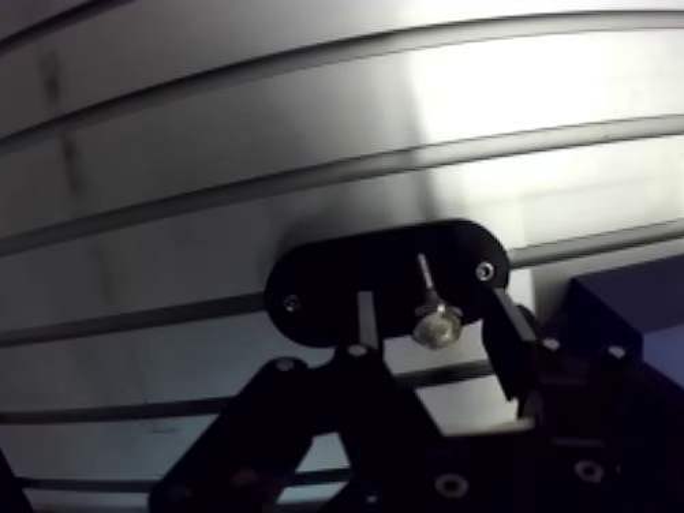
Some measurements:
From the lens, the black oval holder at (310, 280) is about 0.215 meters away.
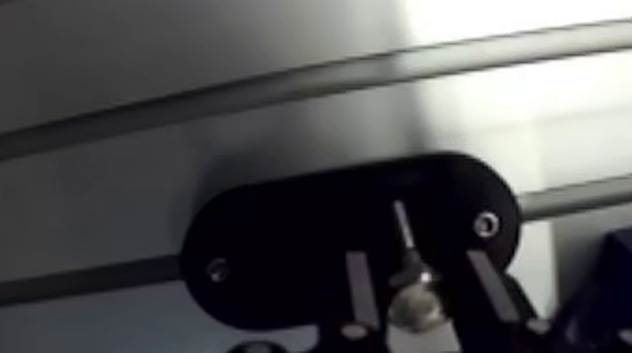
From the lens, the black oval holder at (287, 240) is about 0.210 meters away.
